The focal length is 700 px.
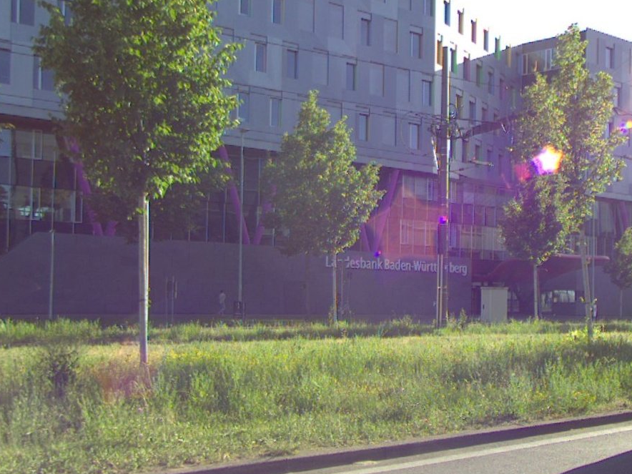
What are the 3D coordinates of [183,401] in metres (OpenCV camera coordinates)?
(-1.48, 1.76, 7.72)

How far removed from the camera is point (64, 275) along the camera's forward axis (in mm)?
44380

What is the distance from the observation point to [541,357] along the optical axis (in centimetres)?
1169

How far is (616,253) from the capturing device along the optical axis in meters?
57.2

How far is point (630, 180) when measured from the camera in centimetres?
7580

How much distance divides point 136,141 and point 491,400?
5.70 m

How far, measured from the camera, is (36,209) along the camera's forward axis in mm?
45882

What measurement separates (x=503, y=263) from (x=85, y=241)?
3713 cm

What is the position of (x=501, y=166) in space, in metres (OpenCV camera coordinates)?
(18.94, -6.94, 73.16)

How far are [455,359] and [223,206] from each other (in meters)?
44.1

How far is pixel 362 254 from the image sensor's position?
5684 cm

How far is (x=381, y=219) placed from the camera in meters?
58.3

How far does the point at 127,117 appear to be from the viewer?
9968mm

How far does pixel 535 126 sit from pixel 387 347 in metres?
6.81

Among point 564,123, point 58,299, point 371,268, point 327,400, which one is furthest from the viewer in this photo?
point 371,268

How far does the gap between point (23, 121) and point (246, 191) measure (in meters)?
16.0

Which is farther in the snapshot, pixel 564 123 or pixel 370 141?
pixel 370 141

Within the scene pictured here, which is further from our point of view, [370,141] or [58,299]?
[370,141]

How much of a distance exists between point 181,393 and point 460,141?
6136cm

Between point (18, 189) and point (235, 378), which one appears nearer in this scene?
point (235, 378)

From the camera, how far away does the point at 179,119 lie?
10261 mm

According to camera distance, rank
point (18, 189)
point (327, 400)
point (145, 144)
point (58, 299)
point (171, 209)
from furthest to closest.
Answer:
point (18, 189), point (58, 299), point (171, 209), point (145, 144), point (327, 400)

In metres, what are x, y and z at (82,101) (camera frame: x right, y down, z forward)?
(-3.15, -1.75, 9.55)
